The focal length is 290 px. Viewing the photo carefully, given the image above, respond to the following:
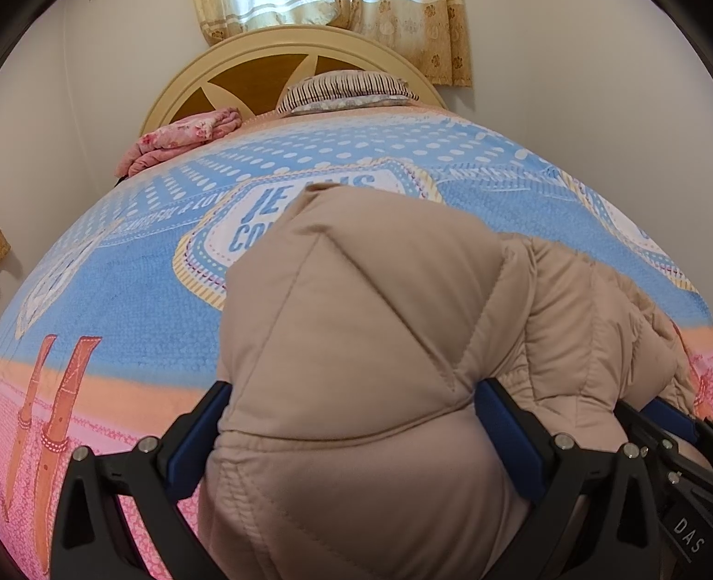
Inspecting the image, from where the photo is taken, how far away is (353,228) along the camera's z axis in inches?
4.88

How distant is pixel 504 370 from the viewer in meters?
0.127

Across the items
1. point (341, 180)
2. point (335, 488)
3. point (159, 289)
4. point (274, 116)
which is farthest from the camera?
point (274, 116)

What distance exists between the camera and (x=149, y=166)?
868 millimetres

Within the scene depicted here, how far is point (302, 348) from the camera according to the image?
9.8cm

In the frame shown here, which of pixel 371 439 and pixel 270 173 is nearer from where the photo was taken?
pixel 371 439

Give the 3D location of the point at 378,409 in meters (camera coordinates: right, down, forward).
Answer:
(0.008, 0.042, 0.092)

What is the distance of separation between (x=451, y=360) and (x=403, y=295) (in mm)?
35

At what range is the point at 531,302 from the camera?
13.5cm

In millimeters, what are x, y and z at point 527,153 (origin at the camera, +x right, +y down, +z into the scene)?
(396, -320, 511)

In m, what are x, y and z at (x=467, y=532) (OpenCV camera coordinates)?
(0.043, 0.091, 0.071)

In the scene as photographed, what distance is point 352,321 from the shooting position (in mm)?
106

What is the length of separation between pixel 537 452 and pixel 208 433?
0.106 metres

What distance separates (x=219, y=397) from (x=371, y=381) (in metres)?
0.058

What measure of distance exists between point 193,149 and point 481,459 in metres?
1.238

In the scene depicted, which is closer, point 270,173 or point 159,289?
point 159,289

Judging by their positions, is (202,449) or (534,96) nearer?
(202,449)

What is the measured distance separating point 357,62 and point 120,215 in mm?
1304

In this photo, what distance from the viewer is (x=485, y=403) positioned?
0.322 feet

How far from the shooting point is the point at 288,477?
72 millimetres

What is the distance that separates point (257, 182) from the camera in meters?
0.454

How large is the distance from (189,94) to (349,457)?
177.7 centimetres

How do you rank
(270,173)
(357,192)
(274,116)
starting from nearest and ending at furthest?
(357,192)
(270,173)
(274,116)
